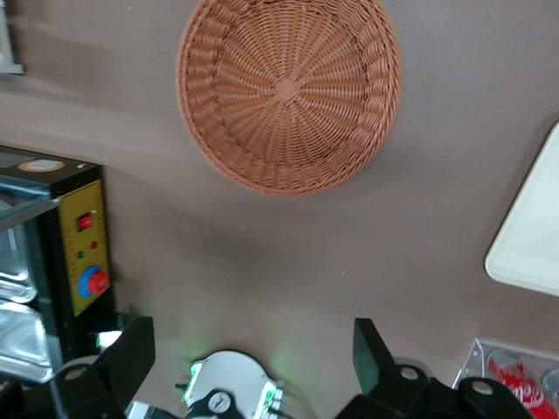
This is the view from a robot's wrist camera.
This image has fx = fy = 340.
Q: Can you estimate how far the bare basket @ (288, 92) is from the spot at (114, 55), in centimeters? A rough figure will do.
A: About 27 centimeters, straight-line.
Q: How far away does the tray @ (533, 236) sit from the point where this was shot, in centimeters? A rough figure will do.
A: That's 50 centimeters.
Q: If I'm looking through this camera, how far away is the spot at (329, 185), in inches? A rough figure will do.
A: I'd estimate 19 inches.
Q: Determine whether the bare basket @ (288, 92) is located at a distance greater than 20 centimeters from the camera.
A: Yep
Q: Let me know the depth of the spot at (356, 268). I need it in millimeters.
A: Estimated at 577 millimeters.
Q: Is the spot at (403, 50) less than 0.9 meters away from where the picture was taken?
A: Yep
